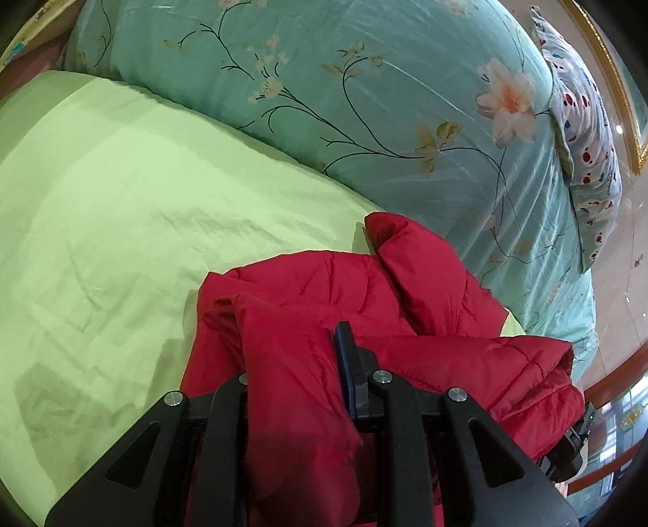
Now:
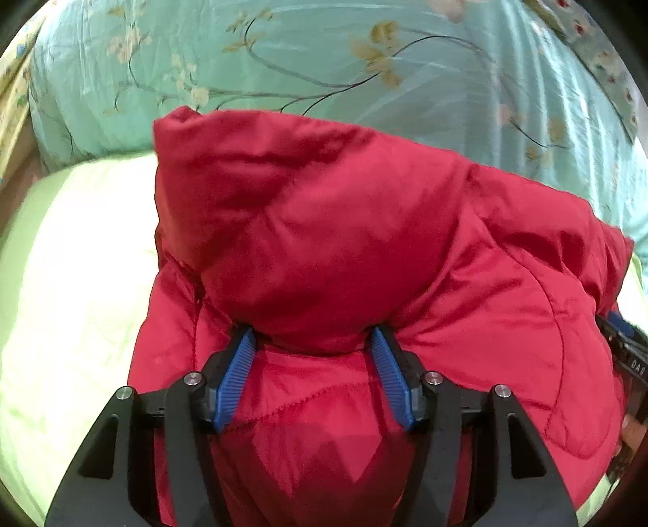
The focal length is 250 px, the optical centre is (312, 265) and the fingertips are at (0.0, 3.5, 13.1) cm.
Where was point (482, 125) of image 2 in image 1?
[468, 224]
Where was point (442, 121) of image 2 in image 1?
[440, 210]
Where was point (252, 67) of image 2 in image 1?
[334, 96]
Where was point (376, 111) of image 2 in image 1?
[400, 182]
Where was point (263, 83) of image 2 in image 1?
[333, 113]
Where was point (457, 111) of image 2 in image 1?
[456, 208]
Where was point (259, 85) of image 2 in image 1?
[329, 113]
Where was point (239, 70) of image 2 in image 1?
[322, 90]
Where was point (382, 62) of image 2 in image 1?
[431, 151]
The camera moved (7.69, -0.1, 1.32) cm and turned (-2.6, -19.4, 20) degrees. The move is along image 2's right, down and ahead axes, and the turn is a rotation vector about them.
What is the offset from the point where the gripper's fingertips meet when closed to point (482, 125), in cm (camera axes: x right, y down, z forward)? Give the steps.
Match in image 1: (468, 224)
Lens distortion: too large to triangulate
Estimated depth ~ 18.7 cm
Right of the camera ~ 18.0 cm
Down from the camera ~ -14.8 cm
Offset = (right, down, depth) - fingertips = (18.0, -14.8, 18.7) - (0.0, 3.5, 13.1) = (18.0, -18.3, 5.6) cm
Is that point where the fingertips would close? no
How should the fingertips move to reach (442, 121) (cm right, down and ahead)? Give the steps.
Match in image 1: (440, 210)
Lens distortion: too large to triangulate
Estimated depth ~ 19.3 cm
Right of the camera ~ 12.9 cm
Down from the camera ~ -14.3 cm
Offset = (right, down, depth) - fingertips = (12.9, -14.3, 19.3) - (0.0, 3.5, 13.1) = (12.9, -17.8, 6.2) cm
Is that point where the fingertips would close? no
